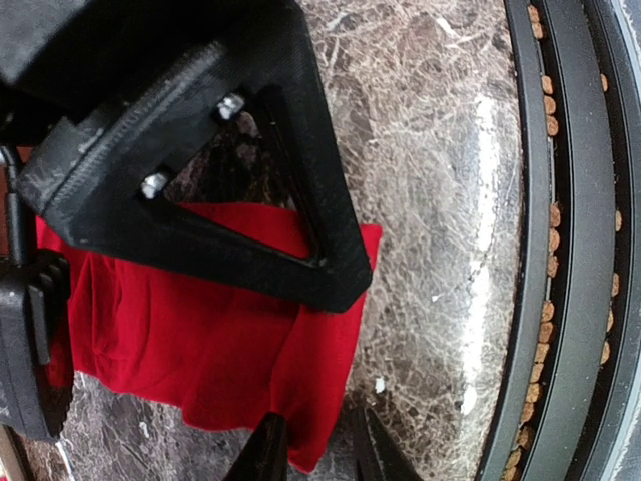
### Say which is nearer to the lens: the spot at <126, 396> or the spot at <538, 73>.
the spot at <538, 73>

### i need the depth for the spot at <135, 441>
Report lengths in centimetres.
12.6 cm

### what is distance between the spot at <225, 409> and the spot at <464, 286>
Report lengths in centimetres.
9.2 cm

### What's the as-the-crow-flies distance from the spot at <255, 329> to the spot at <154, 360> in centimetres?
4.7 cm

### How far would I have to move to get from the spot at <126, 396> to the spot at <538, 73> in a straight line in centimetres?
21.5 cm

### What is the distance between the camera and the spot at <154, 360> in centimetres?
11.9 cm

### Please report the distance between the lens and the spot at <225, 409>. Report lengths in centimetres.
11.0 cm

